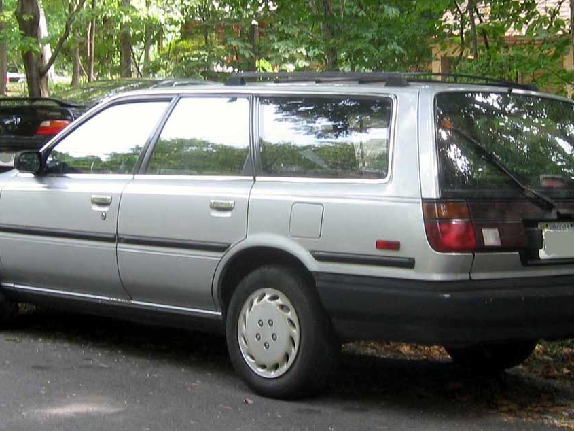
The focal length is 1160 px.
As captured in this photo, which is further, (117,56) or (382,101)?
(117,56)

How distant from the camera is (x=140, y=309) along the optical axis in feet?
22.3

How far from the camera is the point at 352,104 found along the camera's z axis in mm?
5994

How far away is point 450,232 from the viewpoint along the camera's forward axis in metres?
5.41

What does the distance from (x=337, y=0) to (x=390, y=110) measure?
11.4 meters

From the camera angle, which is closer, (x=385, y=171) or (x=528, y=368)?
(x=385, y=171)

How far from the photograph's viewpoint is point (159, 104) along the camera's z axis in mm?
6941

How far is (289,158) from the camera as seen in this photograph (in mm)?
6164

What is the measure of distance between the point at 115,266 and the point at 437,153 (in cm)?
220

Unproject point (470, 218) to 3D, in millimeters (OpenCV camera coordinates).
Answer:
(861, 14, 5462)

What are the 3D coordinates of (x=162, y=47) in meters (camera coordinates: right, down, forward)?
(-4.28, -5.77, 40.04)

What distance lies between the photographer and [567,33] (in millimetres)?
13268

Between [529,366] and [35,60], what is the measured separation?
615 inches

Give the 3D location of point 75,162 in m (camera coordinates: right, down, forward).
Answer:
(-1.33, -0.33, 7.29)

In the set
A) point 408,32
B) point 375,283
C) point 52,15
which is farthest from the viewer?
point 52,15

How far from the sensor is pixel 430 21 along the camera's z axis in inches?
536

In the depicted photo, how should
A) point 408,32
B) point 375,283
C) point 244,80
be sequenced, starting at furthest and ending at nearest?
point 408,32 → point 244,80 → point 375,283

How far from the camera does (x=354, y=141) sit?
589 cm

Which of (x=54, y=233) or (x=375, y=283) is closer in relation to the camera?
(x=375, y=283)

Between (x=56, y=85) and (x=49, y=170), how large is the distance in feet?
110

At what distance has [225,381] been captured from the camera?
651cm

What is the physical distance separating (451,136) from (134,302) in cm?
225

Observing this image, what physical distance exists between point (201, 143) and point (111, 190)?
26.3 inches
